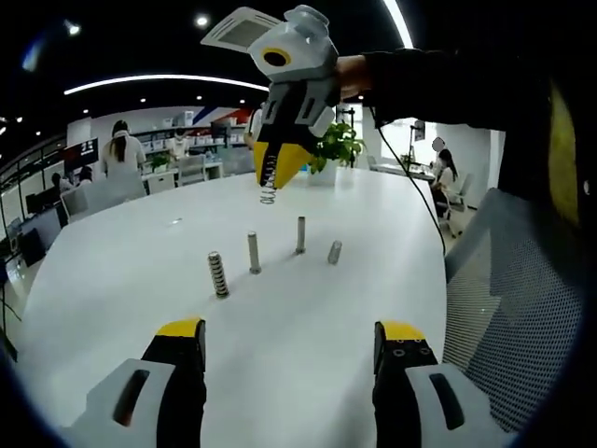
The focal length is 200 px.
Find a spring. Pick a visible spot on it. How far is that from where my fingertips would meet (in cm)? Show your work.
Where the fingertips would meet: pixel (299, 324), depth ≈ 11.6 cm
Spring: pixel (270, 159), depth ≈ 19.9 cm
Ahead = object depth - fingertip depth = 19.9 - 11.6 = 8.3 cm
Right of the fingertips ≈ -2.8 cm
Down from the fingertips ≈ -13.6 cm
Distance = √(ahead² + right² + down²) = √(8.3² + (-2.8)² + (-13.6)²) = 16.2 cm
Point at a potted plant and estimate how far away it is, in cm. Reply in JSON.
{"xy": [339, 147], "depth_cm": 79.2}
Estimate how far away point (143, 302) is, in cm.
18.8
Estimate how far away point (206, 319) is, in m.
0.183
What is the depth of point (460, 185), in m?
1.952
